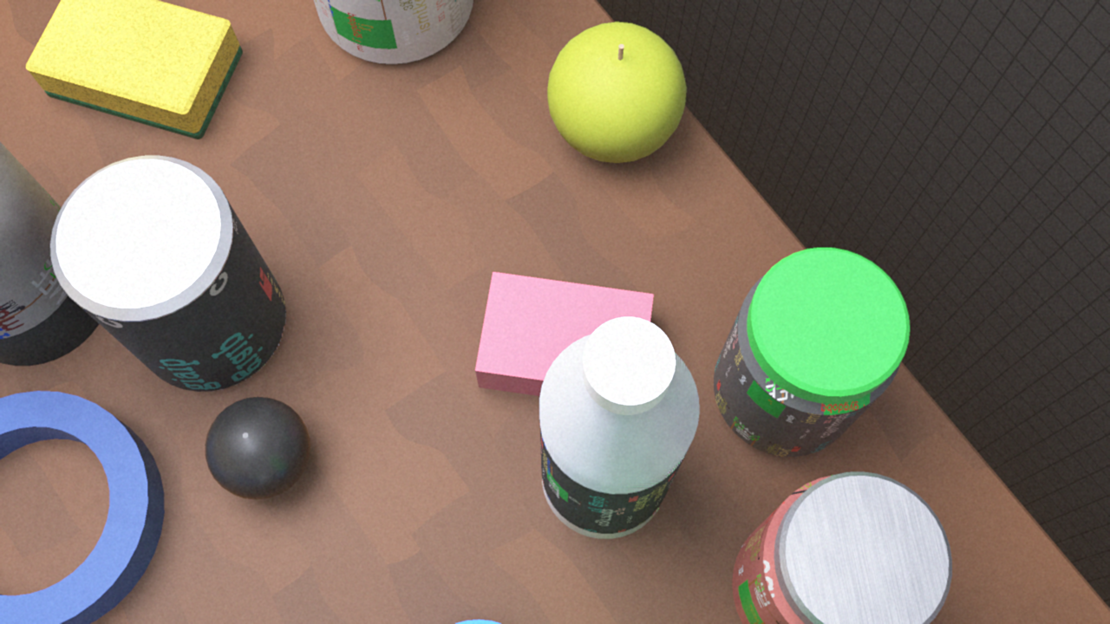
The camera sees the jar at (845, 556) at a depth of 42.5 cm.
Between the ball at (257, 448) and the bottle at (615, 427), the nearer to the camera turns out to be the bottle.
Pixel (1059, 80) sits 85.3 cm from the camera.
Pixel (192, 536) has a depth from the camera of 53.3 cm.
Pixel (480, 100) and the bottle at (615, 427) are 27.5 cm apart.
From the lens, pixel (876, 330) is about 46.1 cm away.
